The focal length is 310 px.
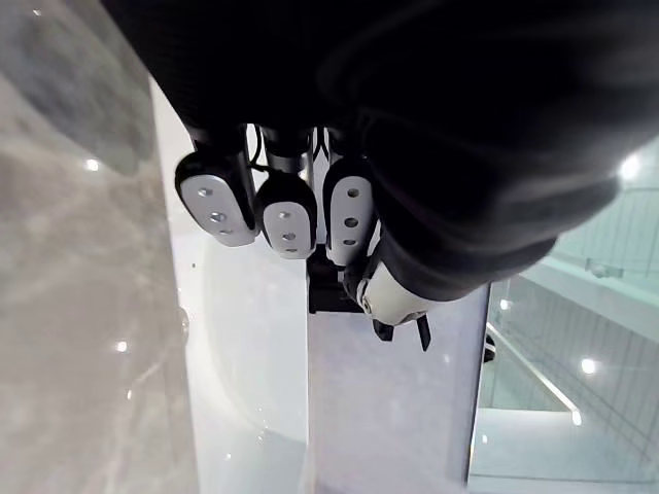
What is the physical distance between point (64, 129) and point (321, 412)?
547 millimetres

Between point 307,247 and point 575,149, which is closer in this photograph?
point 575,149

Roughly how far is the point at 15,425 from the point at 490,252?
244 mm

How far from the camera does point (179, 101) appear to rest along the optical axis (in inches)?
2.63

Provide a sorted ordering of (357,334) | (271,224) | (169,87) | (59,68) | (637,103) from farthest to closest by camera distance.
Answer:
(357,334) → (59,68) → (271,224) → (169,87) → (637,103)

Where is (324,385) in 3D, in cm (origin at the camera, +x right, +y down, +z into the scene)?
(-2.3, 22.9, 56.6)

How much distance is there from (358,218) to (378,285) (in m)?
0.02

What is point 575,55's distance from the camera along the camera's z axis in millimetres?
38

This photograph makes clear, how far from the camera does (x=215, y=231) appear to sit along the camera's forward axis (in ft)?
0.37

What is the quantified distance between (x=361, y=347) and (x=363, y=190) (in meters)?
0.49

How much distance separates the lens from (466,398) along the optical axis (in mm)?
575

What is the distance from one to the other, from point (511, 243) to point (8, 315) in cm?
22.9

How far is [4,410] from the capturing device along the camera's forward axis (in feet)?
0.52

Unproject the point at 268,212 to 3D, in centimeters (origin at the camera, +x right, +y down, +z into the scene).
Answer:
(-2.3, -1.5, 10.1)

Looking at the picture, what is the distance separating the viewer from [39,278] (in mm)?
174

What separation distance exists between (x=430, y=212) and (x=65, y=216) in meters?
0.22

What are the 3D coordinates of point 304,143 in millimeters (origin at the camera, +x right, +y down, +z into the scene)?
(-11, -37, 97)

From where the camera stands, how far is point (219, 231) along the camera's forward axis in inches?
4.47

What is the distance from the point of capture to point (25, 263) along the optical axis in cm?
16.6

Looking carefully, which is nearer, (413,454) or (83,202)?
(83,202)

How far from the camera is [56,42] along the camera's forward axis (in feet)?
0.56

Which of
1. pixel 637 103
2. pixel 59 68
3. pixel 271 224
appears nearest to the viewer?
pixel 637 103

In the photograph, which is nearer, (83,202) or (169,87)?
(169,87)
